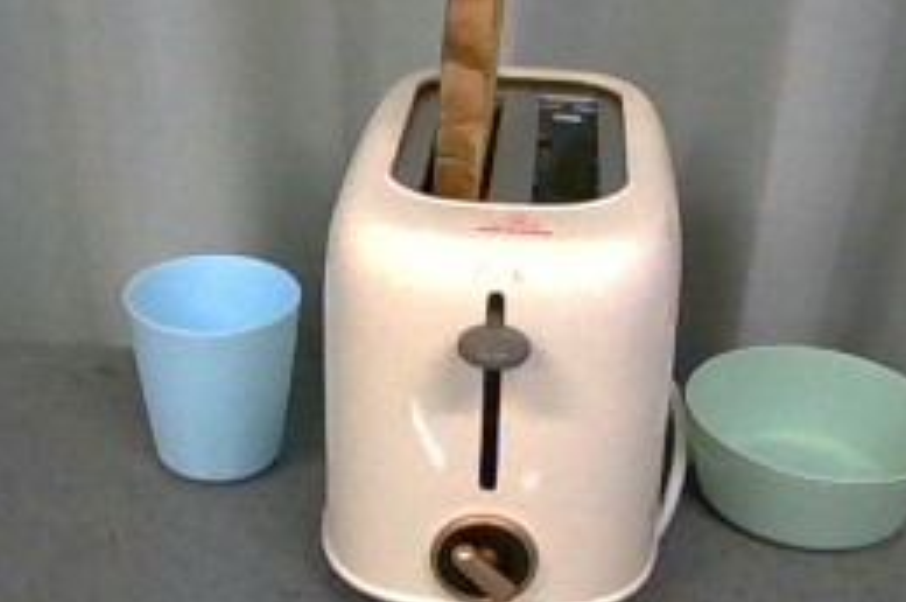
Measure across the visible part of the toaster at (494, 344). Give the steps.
Actual span ~ 12.5 cm
Edges: (327, 344), (673, 344)
Apparent span = 673 - 327 = 346 px
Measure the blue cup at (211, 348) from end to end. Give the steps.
Actual span ~ 10.9 cm
Edges: (211, 257), (211, 481)
Apparent span = 481 - 257 = 224 px
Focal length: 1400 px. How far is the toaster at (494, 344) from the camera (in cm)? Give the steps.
Distance = focal length * actual span / apparent span = 1400 * 12.5 / 346 = 50.6 cm
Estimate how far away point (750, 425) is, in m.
0.69
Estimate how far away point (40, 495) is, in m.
0.65
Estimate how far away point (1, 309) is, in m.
0.78
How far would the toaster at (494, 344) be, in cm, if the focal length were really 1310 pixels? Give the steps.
Distance = focal length * actual span / apparent span = 1310 * 12.5 / 346 = 47.3 cm
